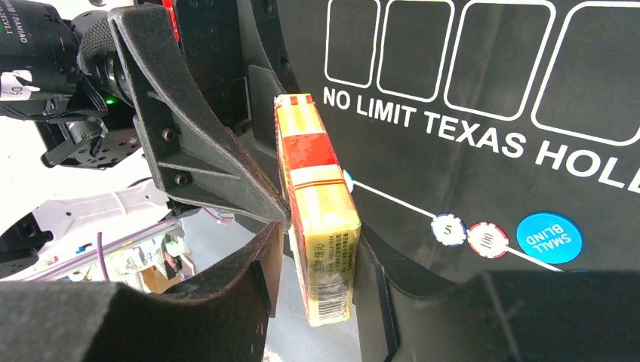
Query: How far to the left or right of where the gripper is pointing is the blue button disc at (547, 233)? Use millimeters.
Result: Right 209 millimeters.
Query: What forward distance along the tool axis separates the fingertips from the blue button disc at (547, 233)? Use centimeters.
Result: ~7.1 centimeters.
